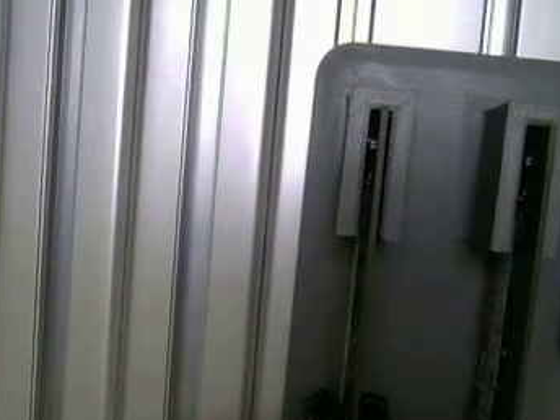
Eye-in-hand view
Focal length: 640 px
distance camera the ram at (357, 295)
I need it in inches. 6.5 in
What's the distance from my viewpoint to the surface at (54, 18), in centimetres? 18.5 cm
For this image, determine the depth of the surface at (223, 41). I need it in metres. 0.182 m
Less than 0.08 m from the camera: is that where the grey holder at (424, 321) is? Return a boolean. false
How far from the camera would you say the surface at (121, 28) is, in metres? 0.183 m
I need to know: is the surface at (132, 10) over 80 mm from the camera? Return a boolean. true
